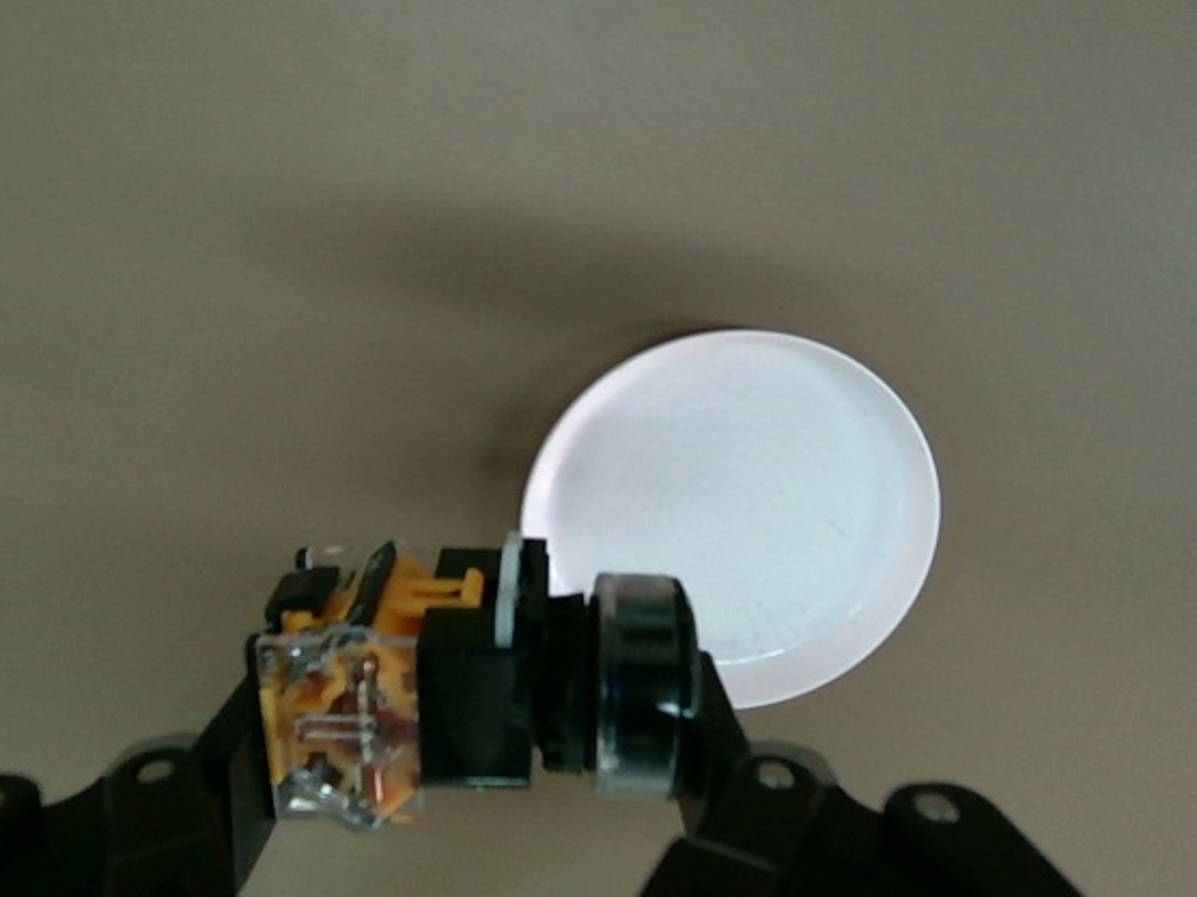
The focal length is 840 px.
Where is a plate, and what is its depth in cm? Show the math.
Pixel: (743, 465)
Endpoints: (579, 397), (909, 605)
Size in pixels = sqrt((909 - 579)^2 + (605 - 397)^2) = 390 px
Actual size: about 18.0 cm
Depth = focal length * actual size / size in pixels = 840 * 18.0 / 390 = 38.8 cm
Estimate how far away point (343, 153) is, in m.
0.338
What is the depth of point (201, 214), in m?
0.344
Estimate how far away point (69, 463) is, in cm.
37.5
